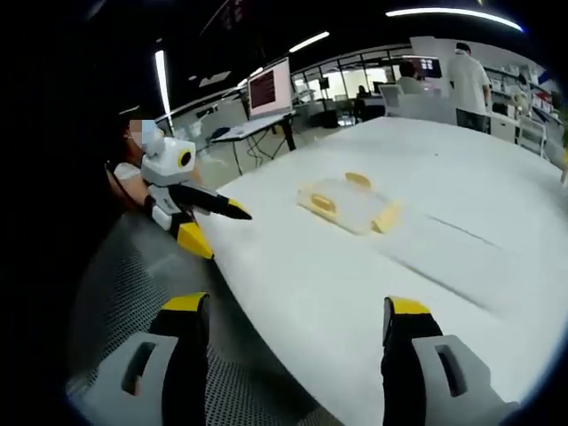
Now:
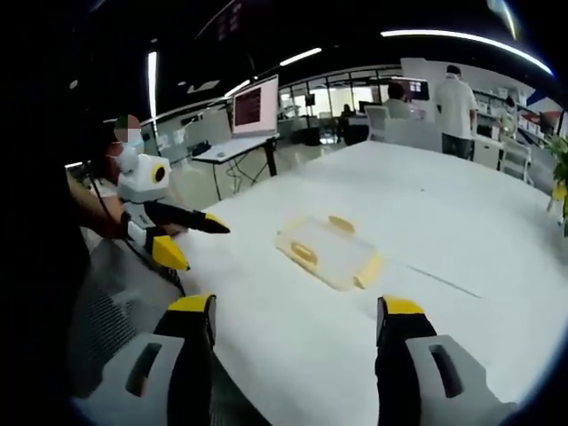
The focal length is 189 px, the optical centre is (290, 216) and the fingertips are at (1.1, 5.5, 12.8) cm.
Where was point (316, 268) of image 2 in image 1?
[335, 216]
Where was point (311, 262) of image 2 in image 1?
[330, 210]
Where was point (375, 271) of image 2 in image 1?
[393, 218]
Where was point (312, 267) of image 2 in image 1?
[332, 215]
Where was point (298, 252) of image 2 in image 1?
[318, 203]
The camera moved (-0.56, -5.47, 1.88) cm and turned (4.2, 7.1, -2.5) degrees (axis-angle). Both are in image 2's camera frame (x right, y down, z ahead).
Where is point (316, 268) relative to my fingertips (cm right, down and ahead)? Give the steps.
Match in image 1: (335, 216)
Lens distortion: small
Without the rotation = (335, 216) rotated by (-4.2, -7.1, 2.5) degrees = (311, 231)
Shift in y = 231 − 268 = -37 px
Pixels from centre = 231 − 216 = 15 px
Depth = (focal length × move down − pixels from centre × move ahead) / shift = (189 × (-5.47) − 15 × 1.88) / (-37) = (-1033.83 − 28.2) / (-37) = -1062.03 / (-37) = 28.7 cm
Right of the camera ≈ 4.1 cm
Down from the camera ≈ 8.2 cm
From the fingertips = (right, down, depth) − fingertips = (4.1, 8.2, 28.7) − (1.1, 5.5, 12.8) = (3.0, 2.7, 15.9) cm
Would the fingertips close on that exact spot? no
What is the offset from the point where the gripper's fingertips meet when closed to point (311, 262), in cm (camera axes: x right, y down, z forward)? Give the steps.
Match in image 1: (330, 210)
Lens distortion: small
Without the rotation = (330, 210) rotated by (-4.2, -7.1, 2.5) degrees = (306, 225)
Shift in y = 225 − 262 = -37 px
Pixels from centre = 225 − 216 = 9 px
Depth = (focal length × move down − pixels from centre × move ahead) / shift = (189 × (-5.47) − 9 × 1.88) / (-37) = (-1033.83 − 16.92) / (-37) = -1050.75 / (-37) = 28.4 cm
Right of the camera ≈ 3.2 cm
Down from the camera ≈ 7.1 cm
From the fingertips = (right, down, depth) − fingertips = (3.2, 7.1, 28.4) − (1.1, 5.5, 12.8) = (2.1, 1.6, 15.6) cm
Would the fingertips close on that exact spot? no
